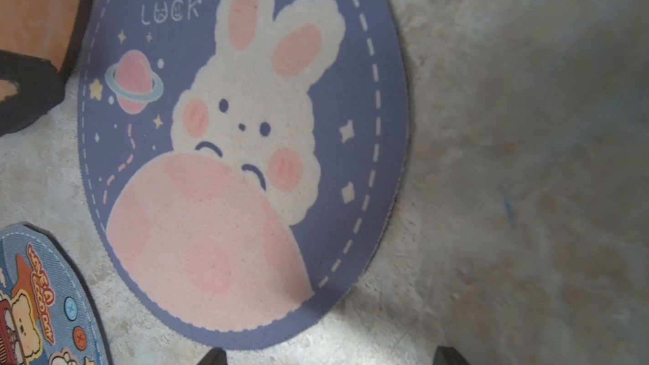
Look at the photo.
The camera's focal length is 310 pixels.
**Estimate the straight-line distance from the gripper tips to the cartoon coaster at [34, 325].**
9.5 inches

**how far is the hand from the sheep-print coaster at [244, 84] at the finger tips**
3.9 inches

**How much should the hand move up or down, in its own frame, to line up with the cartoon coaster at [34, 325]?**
3.5 inches down

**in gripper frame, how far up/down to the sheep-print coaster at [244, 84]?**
2.5 inches up

